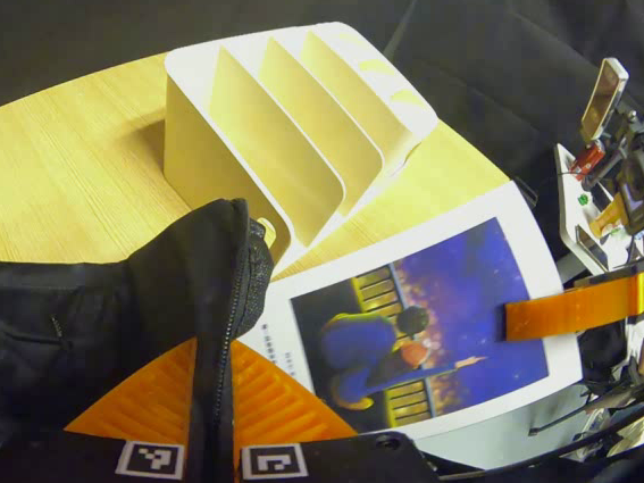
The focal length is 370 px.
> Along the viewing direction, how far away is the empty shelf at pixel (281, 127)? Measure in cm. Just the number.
36.3
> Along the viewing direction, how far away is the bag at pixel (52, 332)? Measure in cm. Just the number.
25.3
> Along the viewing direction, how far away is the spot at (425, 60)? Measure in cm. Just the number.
92.9
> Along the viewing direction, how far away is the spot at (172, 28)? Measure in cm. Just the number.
47.5
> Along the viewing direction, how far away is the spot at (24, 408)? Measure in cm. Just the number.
20.8
